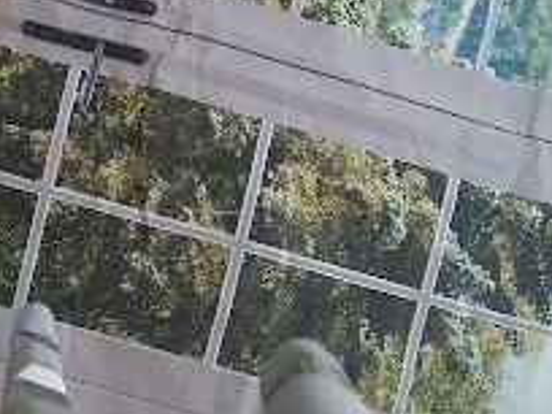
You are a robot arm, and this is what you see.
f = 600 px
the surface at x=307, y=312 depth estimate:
64.7 cm.
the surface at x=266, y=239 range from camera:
63.5 cm.
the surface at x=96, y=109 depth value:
58.1 cm.
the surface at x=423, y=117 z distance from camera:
70.6 cm.
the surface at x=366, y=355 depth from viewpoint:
66.8 cm.
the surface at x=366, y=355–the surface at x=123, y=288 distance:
25.4 cm.
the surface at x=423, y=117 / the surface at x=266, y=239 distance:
19.5 cm.
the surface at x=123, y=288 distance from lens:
58.1 cm.
